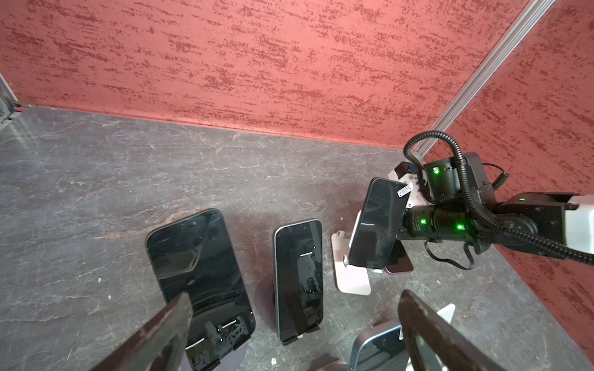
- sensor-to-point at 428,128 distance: 79.2 centimeters
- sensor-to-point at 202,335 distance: 20.9 centimeters
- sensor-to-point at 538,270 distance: 53.7 centimeters
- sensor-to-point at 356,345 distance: 17.0 centimeters
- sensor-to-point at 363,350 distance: 16.8 centimeters
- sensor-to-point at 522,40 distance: 57.7 centimeters
